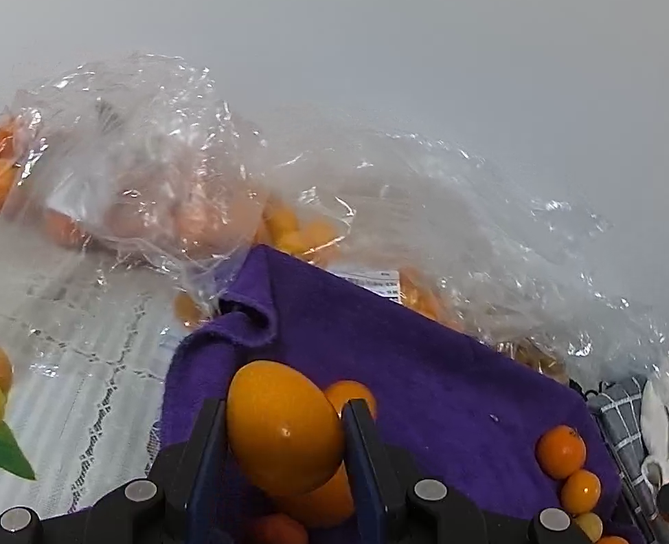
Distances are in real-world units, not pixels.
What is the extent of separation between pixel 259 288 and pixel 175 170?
3.50 inches

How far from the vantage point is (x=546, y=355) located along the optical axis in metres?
0.357

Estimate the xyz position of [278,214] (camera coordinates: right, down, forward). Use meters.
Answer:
(-0.037, -0.038, 0.279)

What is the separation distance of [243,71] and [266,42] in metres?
0.031

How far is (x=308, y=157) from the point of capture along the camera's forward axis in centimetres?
31.4

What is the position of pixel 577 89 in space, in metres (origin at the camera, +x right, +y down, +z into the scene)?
(0.242, -0.180, 0.338)

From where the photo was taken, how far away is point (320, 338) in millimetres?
260

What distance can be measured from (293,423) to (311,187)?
0.218 metres

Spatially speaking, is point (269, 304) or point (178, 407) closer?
point (178, 407)

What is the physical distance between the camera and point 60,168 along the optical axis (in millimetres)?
197

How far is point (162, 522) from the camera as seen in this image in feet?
0.215

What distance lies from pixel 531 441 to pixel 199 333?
0.884 ft

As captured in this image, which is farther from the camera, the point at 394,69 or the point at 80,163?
the point at 394,69

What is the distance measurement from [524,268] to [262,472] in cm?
32.5

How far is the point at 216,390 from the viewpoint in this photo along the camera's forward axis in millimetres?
153

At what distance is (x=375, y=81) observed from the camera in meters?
0.326

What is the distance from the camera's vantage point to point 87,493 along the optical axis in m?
0.121

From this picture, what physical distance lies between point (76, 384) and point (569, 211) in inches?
14.76

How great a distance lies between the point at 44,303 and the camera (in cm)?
17.6

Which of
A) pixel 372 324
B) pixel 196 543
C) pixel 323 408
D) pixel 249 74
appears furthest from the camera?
pixel 249 74

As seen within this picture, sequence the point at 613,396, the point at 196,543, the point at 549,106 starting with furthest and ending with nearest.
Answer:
the point at 613,396, the point at 549,106, the point at 196,543

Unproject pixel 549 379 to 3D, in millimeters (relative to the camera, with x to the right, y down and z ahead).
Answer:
(189, 88, 325)

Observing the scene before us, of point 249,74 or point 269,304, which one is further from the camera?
point 249,74
